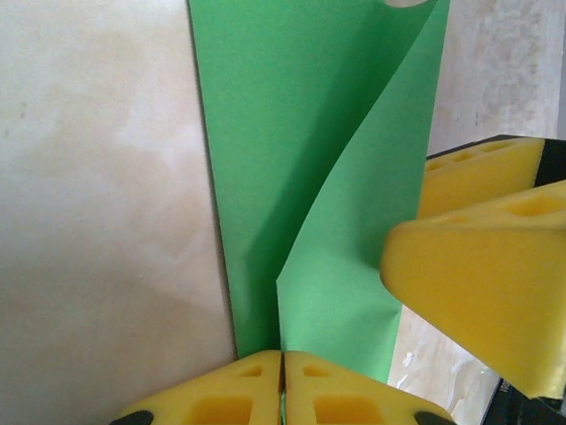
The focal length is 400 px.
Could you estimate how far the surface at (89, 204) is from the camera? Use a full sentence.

The scene depth at the surface at (89, 204) is 63 mm.

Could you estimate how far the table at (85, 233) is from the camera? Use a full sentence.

The scene depth at the table at (85, 233) is 63 mm.

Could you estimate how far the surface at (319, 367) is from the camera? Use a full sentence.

The scene depth at the surface at (319, 367) is 80 mm.

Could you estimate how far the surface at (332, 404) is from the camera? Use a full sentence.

The scene depth at the surface at (332, 404) is 71 mm.

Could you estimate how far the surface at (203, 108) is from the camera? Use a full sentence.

The scene depth at the surface at (203, 108) is 78 mm.

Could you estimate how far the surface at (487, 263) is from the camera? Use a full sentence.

The scene depth at the surface at (487, 263) is 74 mm.

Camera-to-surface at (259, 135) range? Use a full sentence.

The depth of the surface at (259, 135) is 87 mm.

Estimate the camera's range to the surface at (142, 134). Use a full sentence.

The estimated depth of the surface at (142, 134) from the camera is 69 mm.

